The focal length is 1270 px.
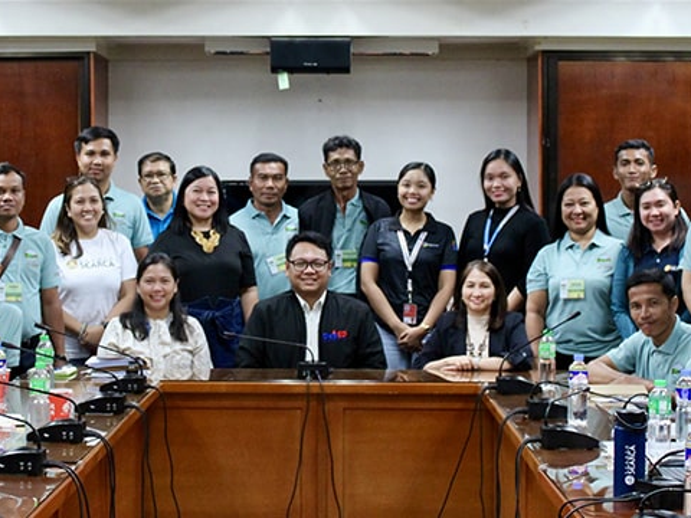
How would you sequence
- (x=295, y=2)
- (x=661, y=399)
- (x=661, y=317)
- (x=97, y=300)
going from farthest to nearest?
(x=295, y=2) > (x=97, y=300) > (x=661, y=317) > (x=661, y=399)

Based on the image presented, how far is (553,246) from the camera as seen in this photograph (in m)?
5.27

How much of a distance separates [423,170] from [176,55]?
2.89 m

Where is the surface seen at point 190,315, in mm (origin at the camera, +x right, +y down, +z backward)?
(-627, 231, -5122)

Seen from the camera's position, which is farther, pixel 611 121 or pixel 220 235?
pixel 611 121

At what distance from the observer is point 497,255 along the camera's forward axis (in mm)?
5491

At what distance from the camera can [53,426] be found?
3259 mm

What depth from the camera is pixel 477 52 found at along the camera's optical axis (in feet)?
26.0

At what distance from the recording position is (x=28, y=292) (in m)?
4.85

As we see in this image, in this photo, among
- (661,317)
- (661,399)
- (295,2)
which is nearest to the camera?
(661,399)

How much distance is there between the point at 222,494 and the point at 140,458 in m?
0.34

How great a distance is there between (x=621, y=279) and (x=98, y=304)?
2106 millimetres

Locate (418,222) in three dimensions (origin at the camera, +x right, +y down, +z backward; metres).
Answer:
(0.31, -0.16, -5.48)

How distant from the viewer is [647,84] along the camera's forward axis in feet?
25.0

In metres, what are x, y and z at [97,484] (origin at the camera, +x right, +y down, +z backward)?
(-0.69, 0.63, -3.51)

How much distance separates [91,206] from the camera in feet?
16.8

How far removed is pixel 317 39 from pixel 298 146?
33.9 inches

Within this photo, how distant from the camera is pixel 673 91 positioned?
7.65 metres

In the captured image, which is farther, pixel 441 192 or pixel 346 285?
pixel 441 192

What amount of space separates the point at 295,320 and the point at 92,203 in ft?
3.22

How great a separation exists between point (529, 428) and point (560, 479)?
2.41ft

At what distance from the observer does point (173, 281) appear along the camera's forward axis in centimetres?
473

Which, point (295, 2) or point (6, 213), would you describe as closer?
point (6, 213)
